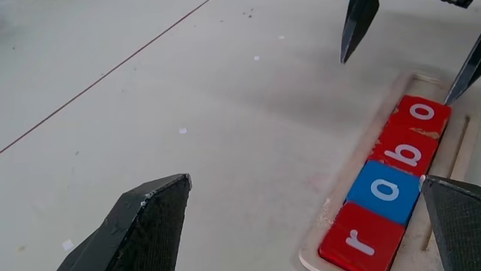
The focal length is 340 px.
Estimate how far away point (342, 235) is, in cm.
16.5
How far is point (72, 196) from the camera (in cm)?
20.2
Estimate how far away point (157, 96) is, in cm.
25.8
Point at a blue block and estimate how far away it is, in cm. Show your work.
Position in the image: (384, 190)
Endpoints: (356, 178), (415, 203)
Size in pixels = √((415 − 356)² + (203 − 178)²) = 64 px
True size ≈ 3.2 cm
Distance from the camera = focal length × true size / size in pixels = 340 × 3.2 / 64 = 17.0 cm
